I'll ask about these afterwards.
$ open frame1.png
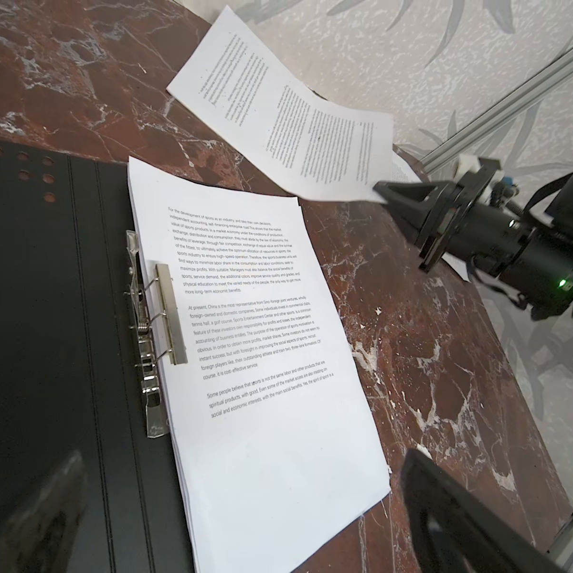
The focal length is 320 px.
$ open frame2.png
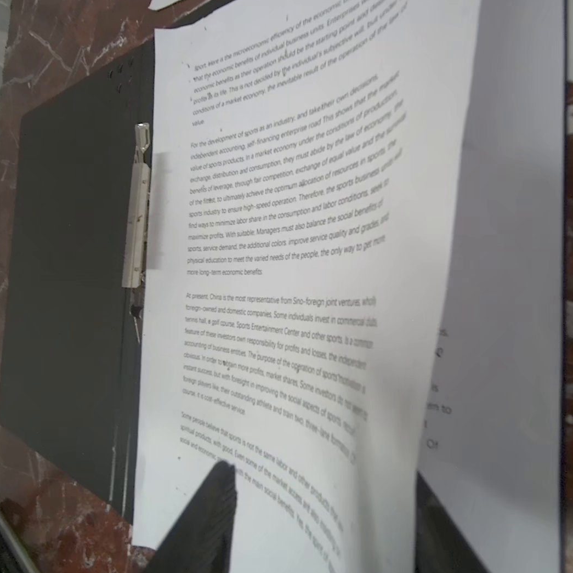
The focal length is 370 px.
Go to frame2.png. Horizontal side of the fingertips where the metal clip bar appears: left
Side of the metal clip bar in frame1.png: left.
